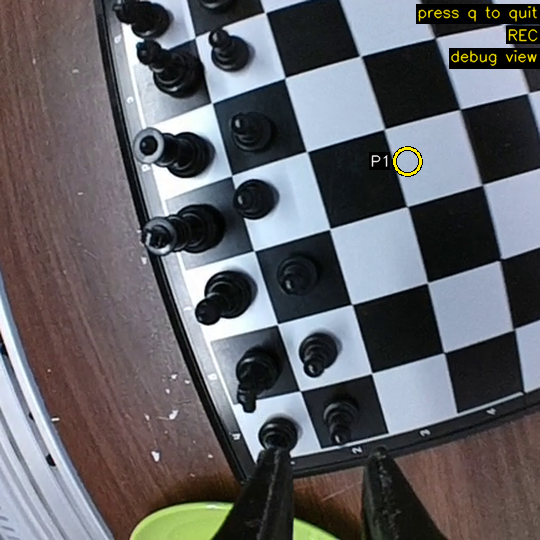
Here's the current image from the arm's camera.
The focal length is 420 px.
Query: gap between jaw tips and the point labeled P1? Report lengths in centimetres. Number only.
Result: 11.4
